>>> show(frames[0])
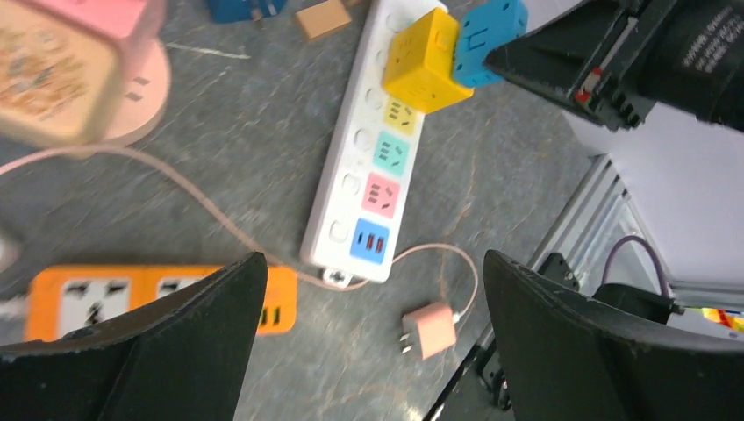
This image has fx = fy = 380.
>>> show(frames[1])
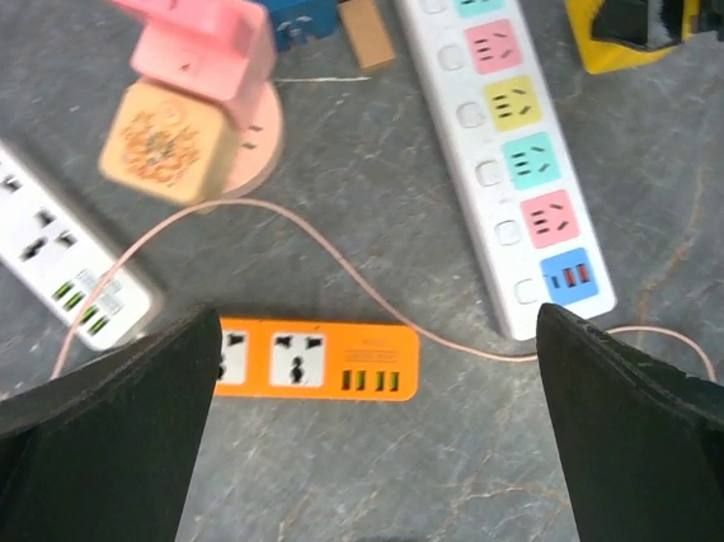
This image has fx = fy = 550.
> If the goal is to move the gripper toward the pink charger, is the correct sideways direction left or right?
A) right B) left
B
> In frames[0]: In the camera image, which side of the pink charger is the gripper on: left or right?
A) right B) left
A
